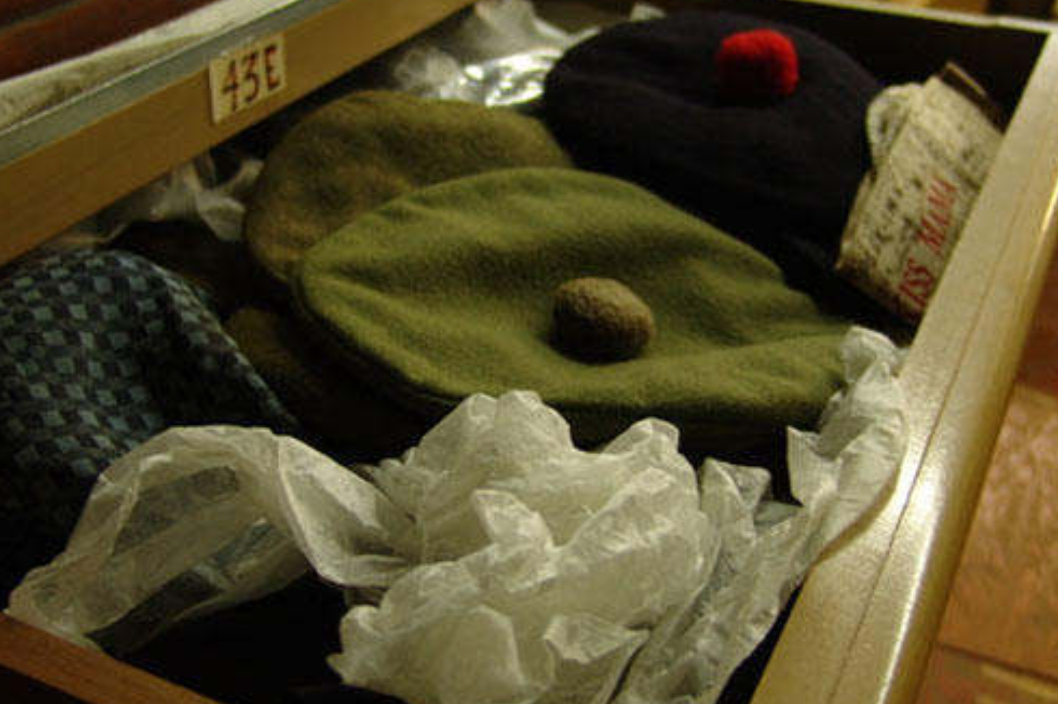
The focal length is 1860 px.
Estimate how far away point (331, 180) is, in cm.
100.9
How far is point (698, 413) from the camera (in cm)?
85.9
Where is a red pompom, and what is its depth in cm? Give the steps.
Position in the image: (756, 68)
Edge pixels: (717, 76), (795, 59)
Apparent size = √((795 - 717)² + (76 - 59)²) = 80 px
Physical size ≈ 4.8 cm
Distance = focal length · physical size / apparent size = 1860 · 4.8 / 80 = 111.6 cm
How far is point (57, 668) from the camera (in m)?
0.72
